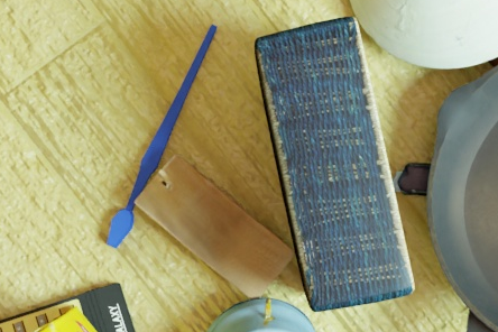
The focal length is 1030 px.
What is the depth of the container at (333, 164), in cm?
72.5
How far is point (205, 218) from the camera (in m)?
0.750
